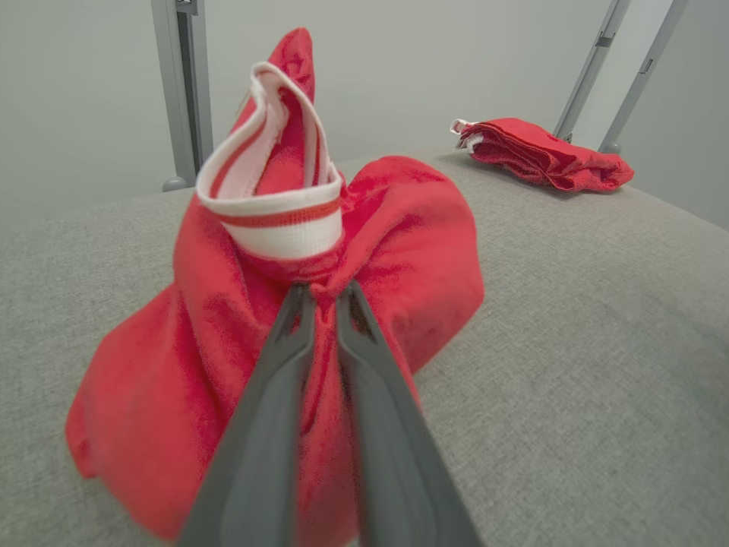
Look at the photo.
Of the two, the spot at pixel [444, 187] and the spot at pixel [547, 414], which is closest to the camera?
The spot at pixel [444, 187] is closest.
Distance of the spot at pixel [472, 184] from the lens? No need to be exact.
0.38 meters or so.
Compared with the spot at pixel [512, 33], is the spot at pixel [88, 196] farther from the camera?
no
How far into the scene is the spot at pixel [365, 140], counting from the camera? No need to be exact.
0.74 meters or so.
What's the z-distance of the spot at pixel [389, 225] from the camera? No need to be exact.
That's 0.12 meters.
